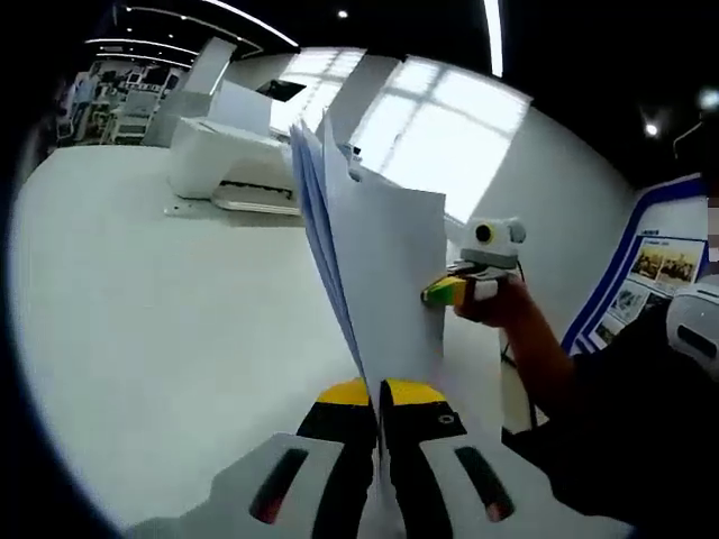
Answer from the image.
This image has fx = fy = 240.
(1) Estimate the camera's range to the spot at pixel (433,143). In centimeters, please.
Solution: Roughly 232 cm from the viewpoint.
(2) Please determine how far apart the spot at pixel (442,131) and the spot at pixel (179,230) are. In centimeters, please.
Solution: Straight line: 270 cm.
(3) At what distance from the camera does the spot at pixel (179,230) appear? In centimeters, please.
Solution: 26 cm.
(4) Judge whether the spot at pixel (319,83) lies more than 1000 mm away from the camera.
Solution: Yes
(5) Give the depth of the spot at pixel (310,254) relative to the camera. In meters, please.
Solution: Around 0.42 m.
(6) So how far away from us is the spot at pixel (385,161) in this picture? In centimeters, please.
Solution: That's 257 cm.
